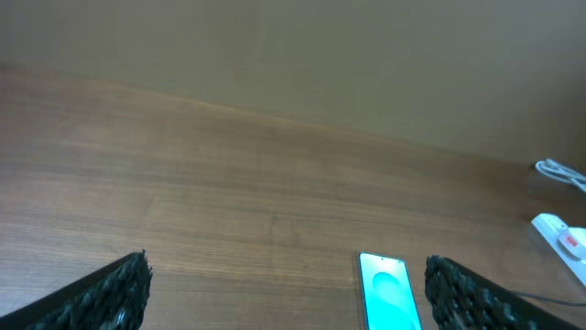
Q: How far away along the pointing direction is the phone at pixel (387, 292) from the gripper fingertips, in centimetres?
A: Along where the gripper points, the separation between its tips and the phone at pixel (387, 292) is 19.4 cm.
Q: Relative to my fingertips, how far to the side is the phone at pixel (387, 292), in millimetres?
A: Taken left-right from the claw, the phone at pixel (387, 292) is located 119 mm right.
